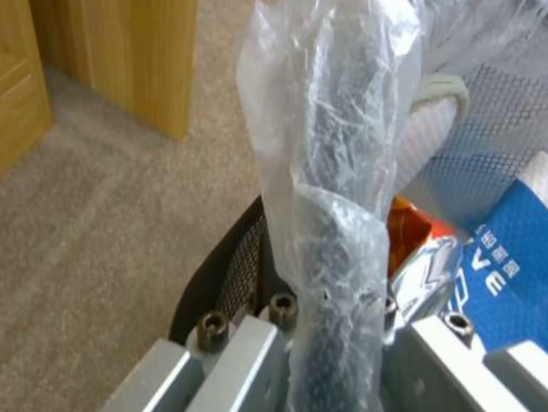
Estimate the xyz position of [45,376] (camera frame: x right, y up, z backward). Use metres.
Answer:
(-0.235, -0.132, -0.355)

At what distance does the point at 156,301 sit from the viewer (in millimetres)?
429

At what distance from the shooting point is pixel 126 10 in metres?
0.486

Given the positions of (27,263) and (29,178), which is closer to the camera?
(27,263)

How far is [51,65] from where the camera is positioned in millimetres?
589

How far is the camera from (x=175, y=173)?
544mm

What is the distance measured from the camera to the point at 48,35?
55.9cm

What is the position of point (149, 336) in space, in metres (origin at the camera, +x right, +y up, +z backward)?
(-0.145, -0.114, -0.405)

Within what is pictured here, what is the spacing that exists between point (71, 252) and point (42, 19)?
301mm

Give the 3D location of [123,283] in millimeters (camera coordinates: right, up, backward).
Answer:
(-186, -72, -430)

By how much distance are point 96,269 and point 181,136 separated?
0.716 ft

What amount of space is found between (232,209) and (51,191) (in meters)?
0.245

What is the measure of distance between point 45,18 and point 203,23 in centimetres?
32.9

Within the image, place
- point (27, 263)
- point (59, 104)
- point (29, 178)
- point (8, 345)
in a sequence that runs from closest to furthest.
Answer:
point (8, 345)
point (27, 263)
point (29, 178)
point (59, 104)

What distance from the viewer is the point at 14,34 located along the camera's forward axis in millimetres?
434

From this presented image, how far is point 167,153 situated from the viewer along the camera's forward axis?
1.838 feet

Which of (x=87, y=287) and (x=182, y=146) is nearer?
(x=87, y=287)

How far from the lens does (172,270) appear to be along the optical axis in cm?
45.7

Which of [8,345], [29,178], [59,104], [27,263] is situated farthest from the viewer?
[59,104]

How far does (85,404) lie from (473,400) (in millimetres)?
388

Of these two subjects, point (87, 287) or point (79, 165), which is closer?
point (87, 287)

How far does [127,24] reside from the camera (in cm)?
49.8

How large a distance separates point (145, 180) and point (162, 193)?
0.030m
